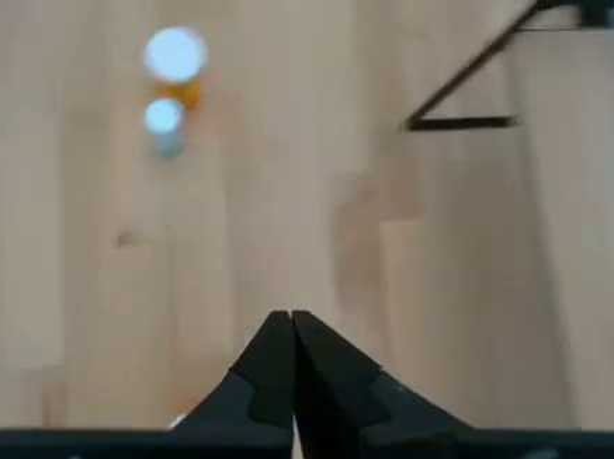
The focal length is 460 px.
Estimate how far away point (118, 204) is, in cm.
40.0
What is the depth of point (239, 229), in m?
0.41
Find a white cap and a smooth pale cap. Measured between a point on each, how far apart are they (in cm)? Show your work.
White cap: at (177, 48), depth: about 35.6 cm
Smooth pale cap: at (165, 112), depth: about 35.1 cm
Gap across the image: about 5.3 cm
Depth gap = 35.6 - 35.1 = 0.5 cm
Total distance = sqrt(gap across the image^2 + depth gap^2) = sqrt(5.3^2 + 0.5^2) = 5.3 cm
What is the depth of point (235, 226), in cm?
40.6
